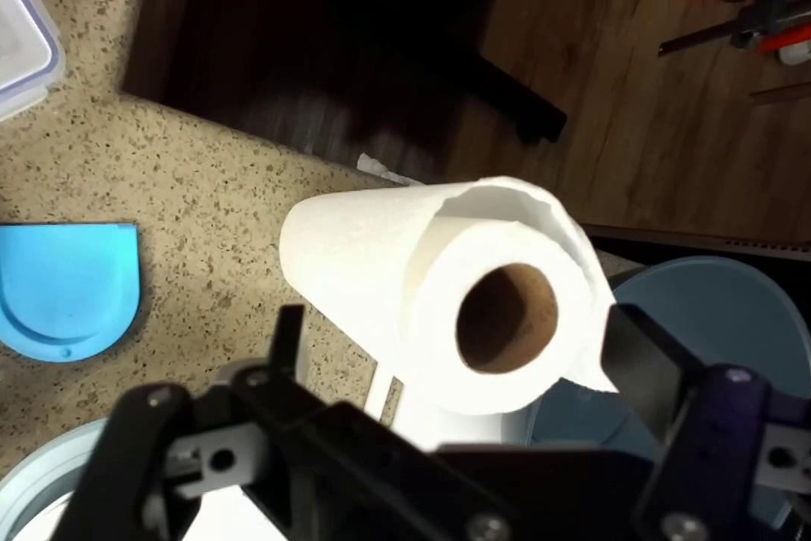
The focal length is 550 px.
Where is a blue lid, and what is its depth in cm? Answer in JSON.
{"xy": [60, 291], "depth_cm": 41.2}
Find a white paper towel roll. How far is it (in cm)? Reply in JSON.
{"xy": [450, 273], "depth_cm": 19.9}
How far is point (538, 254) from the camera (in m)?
0.208
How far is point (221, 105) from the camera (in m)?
1.229
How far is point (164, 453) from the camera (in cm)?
9.3
